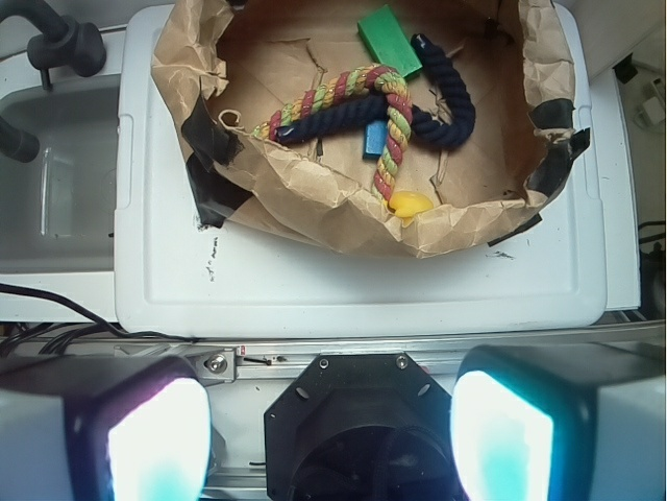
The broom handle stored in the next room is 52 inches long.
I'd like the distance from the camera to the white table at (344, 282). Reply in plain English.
From the viewpoint of this photo, the white table at (344, 282) is 27.5 centimetres away.
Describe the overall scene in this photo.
An open brown paper bag with black tape on it sits on a white plastic surface, holding two ropes and a few small colourful items. A grey basin with dark fixtures is to the left. Along the bottom are a metal rail, a black bracket and two brightly glowing gripper parts.
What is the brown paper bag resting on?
The brown paper bag is resting on a white plastic surface.
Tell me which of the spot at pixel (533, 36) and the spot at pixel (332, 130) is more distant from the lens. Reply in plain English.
In terms of distance to the camera, between the spot at pixel (533, 36) and the spot at pixel (332, 130) the larger belongs to the spot at pixel (332, 130).
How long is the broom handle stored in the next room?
The broom handle is 52 inches long.
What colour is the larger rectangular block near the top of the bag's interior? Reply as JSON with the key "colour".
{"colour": "green"}
